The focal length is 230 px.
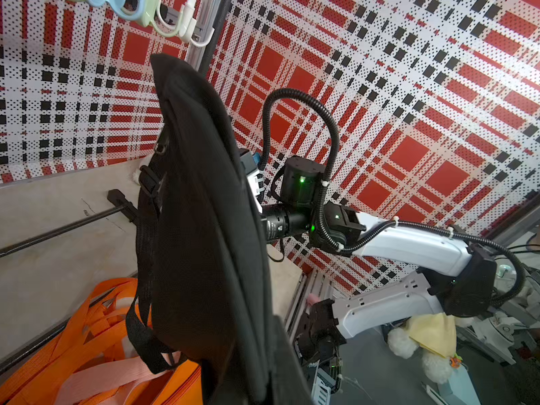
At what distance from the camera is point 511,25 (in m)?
0.506

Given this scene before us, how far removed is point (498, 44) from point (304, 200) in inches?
22.63

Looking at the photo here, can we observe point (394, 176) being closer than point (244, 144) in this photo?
Yes

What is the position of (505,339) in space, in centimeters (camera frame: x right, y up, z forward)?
(101.9, -55.9, 104.4)

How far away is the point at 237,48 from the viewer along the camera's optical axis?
2.358 feet

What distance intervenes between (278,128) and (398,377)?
78.4 cm

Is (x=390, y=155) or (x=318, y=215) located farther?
(x=390, y=155)

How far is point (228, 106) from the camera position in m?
0.788

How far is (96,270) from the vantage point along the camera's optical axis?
0.469 metres

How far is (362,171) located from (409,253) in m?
0.356

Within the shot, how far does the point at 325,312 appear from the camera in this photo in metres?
0.517

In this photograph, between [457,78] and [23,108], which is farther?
[457,78]

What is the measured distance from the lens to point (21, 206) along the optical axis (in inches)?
18.97

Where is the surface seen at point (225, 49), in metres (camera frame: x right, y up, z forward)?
(-0.145, 0.469, 0.733)

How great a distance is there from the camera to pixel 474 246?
0.386 metres

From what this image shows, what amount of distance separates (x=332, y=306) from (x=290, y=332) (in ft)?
0.549

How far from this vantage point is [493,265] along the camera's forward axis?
36.2 centimetres
